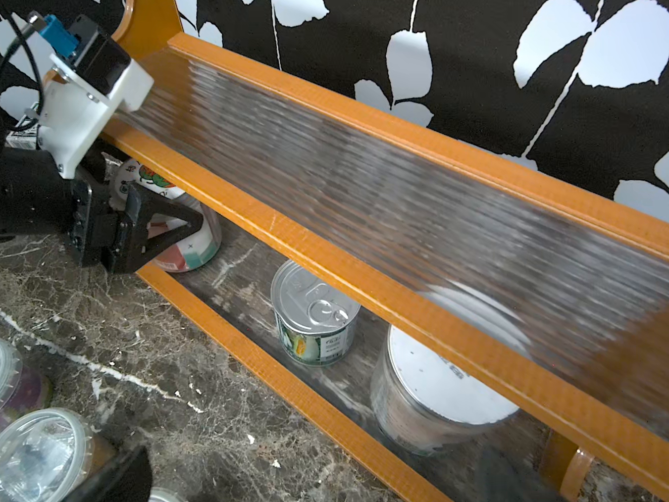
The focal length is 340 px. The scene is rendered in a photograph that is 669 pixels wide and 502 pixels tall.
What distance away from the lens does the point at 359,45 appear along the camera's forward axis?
0.535 meters

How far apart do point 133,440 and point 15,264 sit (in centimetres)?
26.2

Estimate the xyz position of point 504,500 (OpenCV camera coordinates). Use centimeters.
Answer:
(4.0, 5.6, 8.2)

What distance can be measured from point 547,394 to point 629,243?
0.115 m

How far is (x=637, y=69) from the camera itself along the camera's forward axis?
15.39 inches

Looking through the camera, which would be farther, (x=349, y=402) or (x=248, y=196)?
(x=349, y=402)

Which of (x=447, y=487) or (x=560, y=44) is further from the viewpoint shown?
(x=560, y=44)

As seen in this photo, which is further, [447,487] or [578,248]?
[447,487]

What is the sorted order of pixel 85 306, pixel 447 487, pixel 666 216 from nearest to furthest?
pixel 447 487
pixel 85 306
pixel 666 216

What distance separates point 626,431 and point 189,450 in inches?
11.38

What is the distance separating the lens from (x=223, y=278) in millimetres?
370

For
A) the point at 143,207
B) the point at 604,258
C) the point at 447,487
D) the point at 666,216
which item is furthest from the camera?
the point at 666,216

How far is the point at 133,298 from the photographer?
351mm

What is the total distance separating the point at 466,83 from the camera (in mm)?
490

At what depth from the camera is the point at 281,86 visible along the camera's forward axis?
294 mm

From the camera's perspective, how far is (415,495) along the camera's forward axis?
243 millimetres

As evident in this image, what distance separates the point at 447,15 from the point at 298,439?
48.7cm

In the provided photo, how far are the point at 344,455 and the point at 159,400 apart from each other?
0.172 m

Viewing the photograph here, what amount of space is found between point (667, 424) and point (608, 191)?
40.0 centimetres

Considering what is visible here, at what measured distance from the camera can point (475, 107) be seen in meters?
0.502

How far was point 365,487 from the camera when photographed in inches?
10.42

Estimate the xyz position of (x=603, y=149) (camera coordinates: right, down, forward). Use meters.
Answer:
(0.327, -0.115, 0.450)

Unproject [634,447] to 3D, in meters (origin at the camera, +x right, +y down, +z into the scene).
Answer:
(0.124, 0.077, 0.148)
